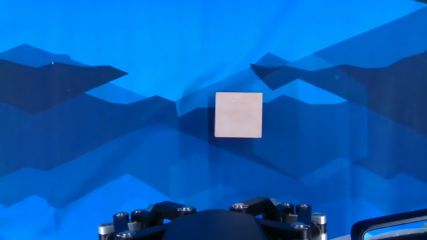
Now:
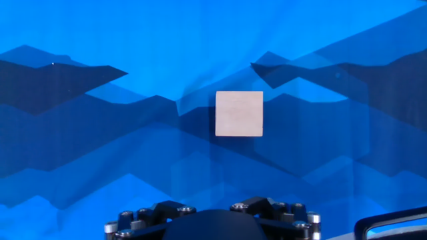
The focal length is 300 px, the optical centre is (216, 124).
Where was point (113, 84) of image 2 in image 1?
[112, 84]
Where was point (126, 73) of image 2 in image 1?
[126, 73]
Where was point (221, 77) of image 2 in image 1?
[221, 78]
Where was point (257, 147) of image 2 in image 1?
[256, 148]
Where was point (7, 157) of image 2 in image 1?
[4, 156]
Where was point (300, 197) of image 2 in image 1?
[299, 198]
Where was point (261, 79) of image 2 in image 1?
[260, 81]
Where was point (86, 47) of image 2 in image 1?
[85, 46]
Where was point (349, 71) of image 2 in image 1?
[349, 74]
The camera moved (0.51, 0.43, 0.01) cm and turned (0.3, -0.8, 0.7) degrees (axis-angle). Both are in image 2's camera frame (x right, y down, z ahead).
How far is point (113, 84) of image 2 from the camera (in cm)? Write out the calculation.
In image 1: (112, 84)
Lens distortion: small
Without the rotation = (112, 84) rotated by (-0.3, 0.8, -0.7) degrees = (116, 87)
Disparity in x = 116 − 113 = 3 px, too small to triangulate
Depth ≈ 44.3 cm
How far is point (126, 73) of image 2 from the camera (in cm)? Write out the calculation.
In image 1: (126, 73)
Lens distortion: small
Without the rotation = (126, 73) rotated by (-0.3, 0.8, -0.7) degrees = (130, 76)
Disparity in x = 130 − 126 = 4 px, too small to triangulate
Depth ≈ 44.2 cm
